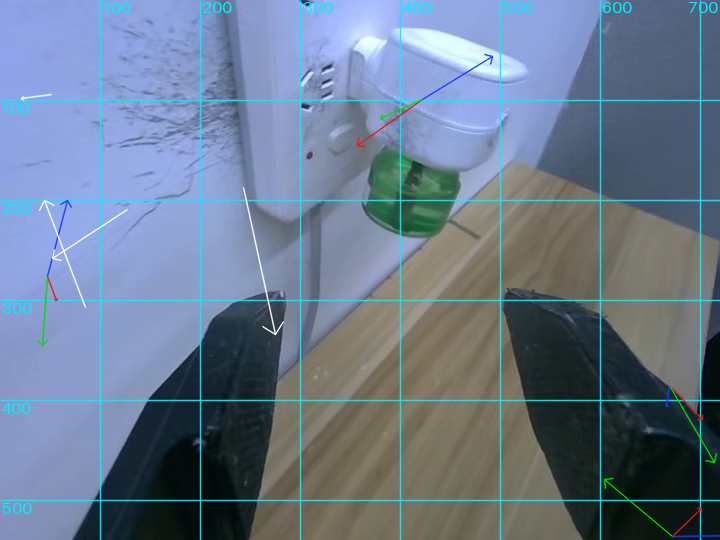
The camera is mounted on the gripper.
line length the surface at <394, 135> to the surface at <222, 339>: 0.12 meters
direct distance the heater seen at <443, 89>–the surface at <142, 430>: 0.14 meters
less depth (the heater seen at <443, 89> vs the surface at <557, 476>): The surface at <557, 476>
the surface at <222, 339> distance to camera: 0.07 meters
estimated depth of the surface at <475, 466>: 0.32 meters
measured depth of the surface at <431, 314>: 0.42 meters
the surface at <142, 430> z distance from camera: 0.06 meters
